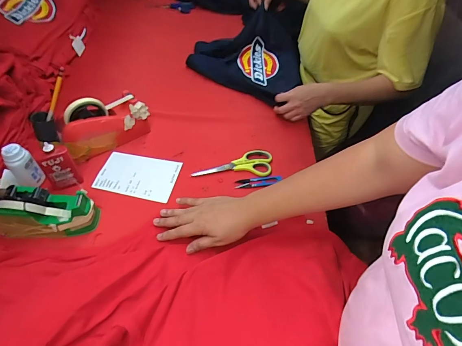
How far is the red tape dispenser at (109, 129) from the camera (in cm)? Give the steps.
Opposite edges: (62, 141), (148, 107)
Physical span ≈ 20.8 cm
Apparent span = √((148 - 62)² + (141 - 107)²) = 92 px
Focal length ≈ 300 px
Distance from the camera = focal length × physical span / apparent span = 300 × 20.8 / 92 = 67.8 cm
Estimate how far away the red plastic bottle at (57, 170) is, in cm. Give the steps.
Opposite edges: (51, 144), (73, 186)
Physical span ≈ 9.3 cm
Apparent span = √((73 - 51)² + (186 - 144)²) = 47 px
Distance from the camera = focal length × physical span / apparent span = 300 × 9.3 / 47 = 59.4 cm
